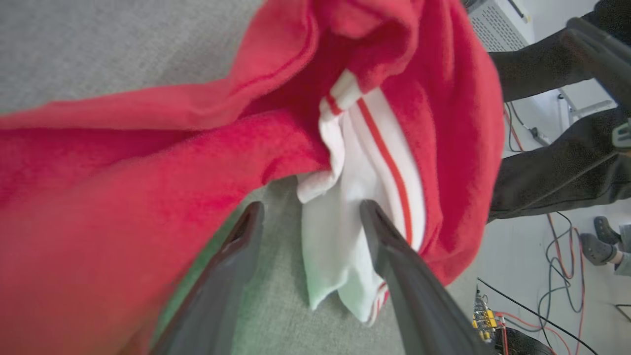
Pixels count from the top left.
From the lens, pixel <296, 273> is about fourteen centimetres away.
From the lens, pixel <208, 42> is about fifteen centimetres away.
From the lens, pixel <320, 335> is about fourteen centimetres away.
